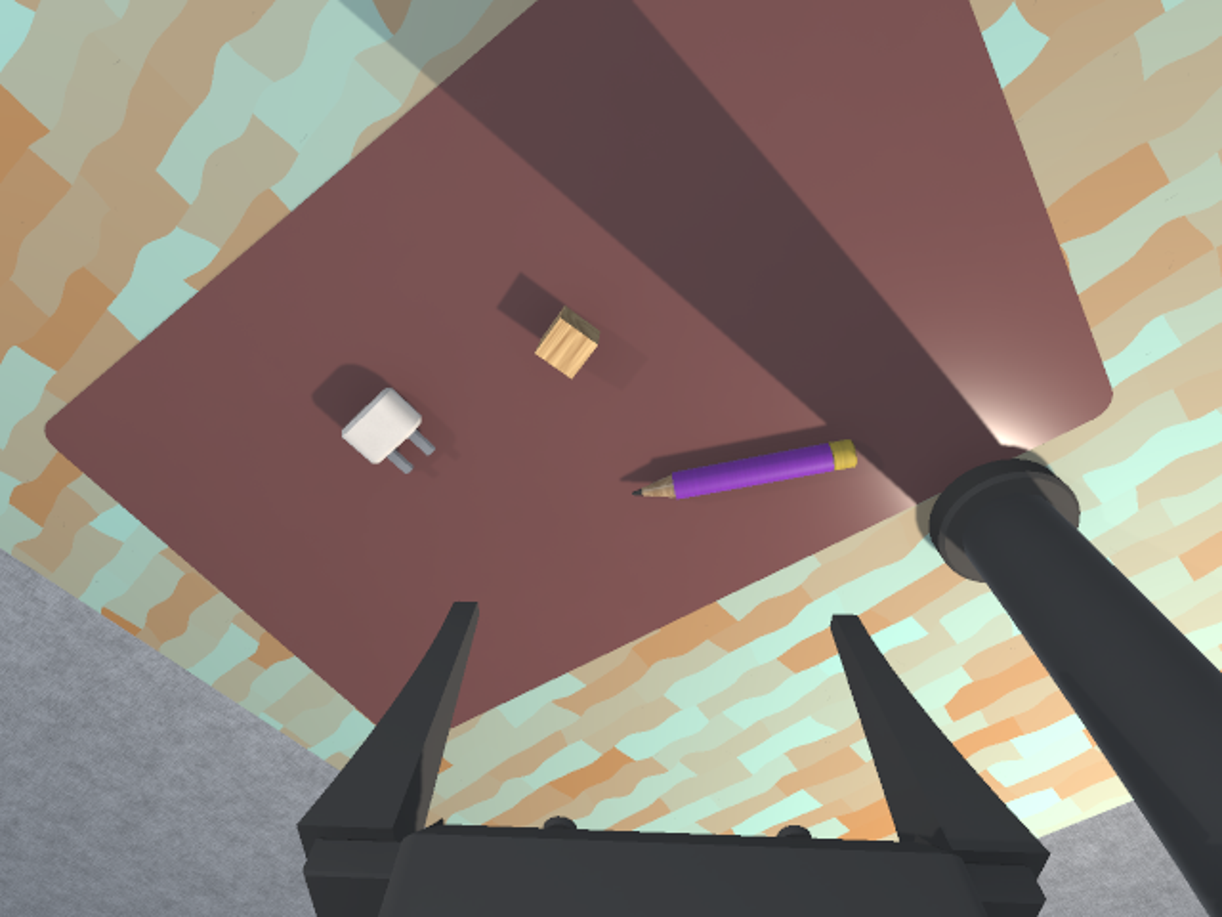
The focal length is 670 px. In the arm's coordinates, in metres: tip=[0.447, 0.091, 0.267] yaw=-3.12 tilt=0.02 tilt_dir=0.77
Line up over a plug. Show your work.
Plug: at (386, 430)
Going straight down, the gripper lands at: (646, 315)
Gap right in the image ~ -0.162 m
Gap up in the image ~ -0.072 m
Image right, in the arm's axes = (cos(yaw), sin(yaw)) = (cos(-3.12), sin(-3.12)) = (-1.000, -0.022)
Image up, in the arm's axes = (-sin(yaw), cos(yaw)) = (0.022, -1.000)
Move = gap right * image right + gap up * image up = -0.162 * (-1.000, -0.022) + (-0.072) * (0.022, -1.000) = (0.160, 0.076) m
Target = tip + move = (0.447, 0.091) + (0.160, 0.076) = (0.607, 0.167) m
Distance to move = sqrt(0.160**2 + 0.076**2) = 0.177 m
Lined up before moving (within 0.02 m)? 0.177 >= 0.02, so no
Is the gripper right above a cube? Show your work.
Cube: at (568, 342)
Going straight down, the gripper lands at: (646, 315)
Gap right in the image ~ -0.045 m
Gap up in the image ~ -0.010 m
Image right, in the arm's axes = (cos(yaw), sin(yaw)) = (cos(-3.12), sin(-3.12)) = (-1.000, -0.022)
Image up, in the arm's axes = (-sin(yaw), cos(yaw)) = (0.022, -1.000)
Move = gap right * image right + gap up * image up = -0.045 * (-1.000, -0.022) + (-0.010) * (0.022, -1.000) = (0.045, 0.011) m
Target = tip + move = (0.447, 0.091) + (0.045, 0.011) = (0.492, 0.102) m
Distance to move = sqrt(0.045**2 + 0.011**2) = 0.046 m
Lined up (within 0.02 m)? 0.046 >= 0.02, so no
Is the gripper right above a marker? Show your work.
Marker: at (755, 470)
Going straight down, the gripper lands at: (646, 315)
Gap right in the image ~ 0.075 m
Gap up in the image ~ -0.096 m
Image right, in the arm's axes = (cos(yaw), sin(yaw)) = (cos(-3.12), sin(-3.12)) = (-1.000, -0.022)
Image up, in the arm's axes = (-sin(yaw), cos(yaw)) = (0.022, -1.000)
Move = gap right * image right + gap up * image up = 0.075 * (-1.000, -0.022) + (-0.096) * (0.022, -1.000) = (-0.077, 0.094) m
Target = tip + move = (0.447, 0.091) + (-0.077, 0.094) = (0.370, 0.185) m
Distance to move = sqrt((-0.077)**2 + 0.094**2) = 0.122 m
Lined up (within 0.02 m)? 0.122 >= 0.02, so no
